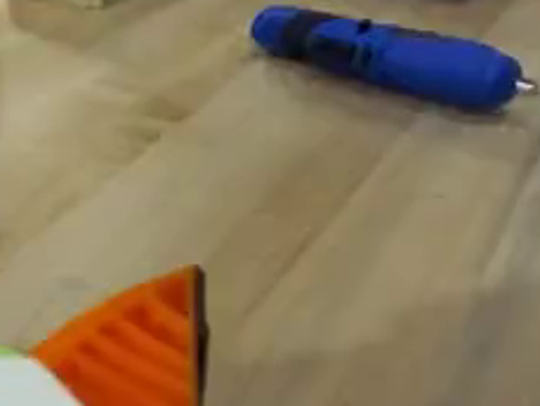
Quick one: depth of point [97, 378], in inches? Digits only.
6.8
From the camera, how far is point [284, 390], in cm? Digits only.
39.7
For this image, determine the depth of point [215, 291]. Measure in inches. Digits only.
17.8
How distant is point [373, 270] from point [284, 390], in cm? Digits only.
10.8
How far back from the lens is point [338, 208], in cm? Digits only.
52.8
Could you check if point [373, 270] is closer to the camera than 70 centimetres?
yes
